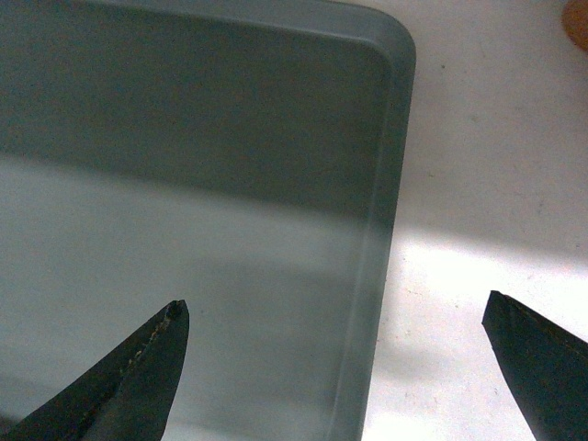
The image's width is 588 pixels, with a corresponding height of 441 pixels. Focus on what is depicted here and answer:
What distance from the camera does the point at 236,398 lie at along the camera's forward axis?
0.153 meters

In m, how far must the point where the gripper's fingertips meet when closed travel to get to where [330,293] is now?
0.052

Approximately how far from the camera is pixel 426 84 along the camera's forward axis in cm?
19.5

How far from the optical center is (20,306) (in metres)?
0.154

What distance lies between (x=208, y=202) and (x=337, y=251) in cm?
6.4

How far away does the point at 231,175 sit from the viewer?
178mm

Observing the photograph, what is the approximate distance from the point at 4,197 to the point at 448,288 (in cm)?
21.0

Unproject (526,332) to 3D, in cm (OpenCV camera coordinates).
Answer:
(5.2, 2.5, 8.5)

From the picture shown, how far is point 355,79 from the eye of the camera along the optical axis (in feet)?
0.652

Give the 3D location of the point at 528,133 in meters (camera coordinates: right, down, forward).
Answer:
(0.113, -0.047, 0.184)

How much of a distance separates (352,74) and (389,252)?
0.103 m

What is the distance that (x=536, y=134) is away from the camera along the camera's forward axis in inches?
7.21

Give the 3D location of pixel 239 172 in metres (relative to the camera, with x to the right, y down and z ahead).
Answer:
(-0.030, -0.026, 0.178)

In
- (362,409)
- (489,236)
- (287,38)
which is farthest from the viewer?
(287,38)

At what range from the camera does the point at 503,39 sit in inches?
8.11

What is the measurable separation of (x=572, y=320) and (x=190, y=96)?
0.686 ft

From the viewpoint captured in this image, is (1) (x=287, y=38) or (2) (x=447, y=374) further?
(1) (x=287, y=38)

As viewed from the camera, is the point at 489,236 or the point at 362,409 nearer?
the point at 362,409

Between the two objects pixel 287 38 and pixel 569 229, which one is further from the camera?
pixel 287 38

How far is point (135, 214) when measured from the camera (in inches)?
6.66

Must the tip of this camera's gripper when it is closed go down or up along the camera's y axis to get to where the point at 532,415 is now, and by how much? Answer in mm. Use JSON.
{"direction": "down", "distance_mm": 21}

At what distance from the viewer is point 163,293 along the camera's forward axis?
15.4 cm

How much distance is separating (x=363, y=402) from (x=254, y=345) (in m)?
0.047

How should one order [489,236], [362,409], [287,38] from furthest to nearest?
1. [287,38]
2. [489,236]
3. [362,409]

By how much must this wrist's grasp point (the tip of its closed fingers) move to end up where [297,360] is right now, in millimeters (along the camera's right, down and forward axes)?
(-11, 30, 45)

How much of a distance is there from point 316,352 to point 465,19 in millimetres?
202

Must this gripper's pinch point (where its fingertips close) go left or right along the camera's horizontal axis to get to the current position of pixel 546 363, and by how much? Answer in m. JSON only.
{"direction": "right", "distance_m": 0.044}
